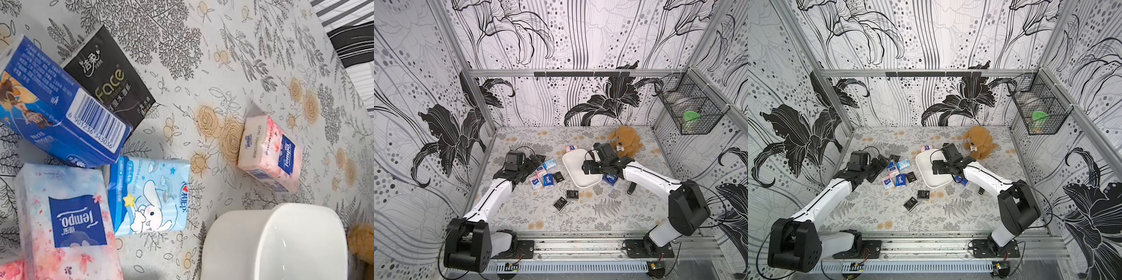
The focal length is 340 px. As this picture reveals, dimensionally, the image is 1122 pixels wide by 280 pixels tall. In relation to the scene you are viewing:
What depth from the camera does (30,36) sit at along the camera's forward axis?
206 millimetres

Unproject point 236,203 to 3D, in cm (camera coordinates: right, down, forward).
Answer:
(4.7, 6.1, 35.3)

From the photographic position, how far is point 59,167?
0.188 m

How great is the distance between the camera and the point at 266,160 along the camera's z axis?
342mm

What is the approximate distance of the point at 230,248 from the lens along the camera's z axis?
0.920ft

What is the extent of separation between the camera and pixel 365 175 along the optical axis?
61.0 cm

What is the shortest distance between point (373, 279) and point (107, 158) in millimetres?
515

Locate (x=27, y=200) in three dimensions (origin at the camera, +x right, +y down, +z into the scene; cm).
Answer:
(-8.6, 3.0, 16.8)

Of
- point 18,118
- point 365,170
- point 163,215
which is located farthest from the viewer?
point 365,170

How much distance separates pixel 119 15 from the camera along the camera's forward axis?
0.855 feet

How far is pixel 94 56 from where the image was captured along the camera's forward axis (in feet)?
0.700

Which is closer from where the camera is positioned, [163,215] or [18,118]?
[18,118]

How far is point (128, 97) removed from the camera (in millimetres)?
231

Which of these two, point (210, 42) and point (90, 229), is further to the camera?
point (210, 42)

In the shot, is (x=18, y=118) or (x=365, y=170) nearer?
(x=18, y=118)

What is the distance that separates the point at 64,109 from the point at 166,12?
163 millimetres

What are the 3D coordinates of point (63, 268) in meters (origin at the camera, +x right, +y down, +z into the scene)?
(-0.063, 0.061, 0.160)

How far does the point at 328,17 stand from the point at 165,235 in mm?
388

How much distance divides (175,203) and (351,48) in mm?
418

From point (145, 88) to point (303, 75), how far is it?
0.947 feet

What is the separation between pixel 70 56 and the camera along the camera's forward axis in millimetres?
207

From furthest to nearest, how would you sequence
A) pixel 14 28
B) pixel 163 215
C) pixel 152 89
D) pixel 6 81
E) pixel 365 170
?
pixel 365 170
pixel 152 89
pixel 163 215
pixel 14 28
pixel 6 81

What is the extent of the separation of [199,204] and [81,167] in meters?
0.143
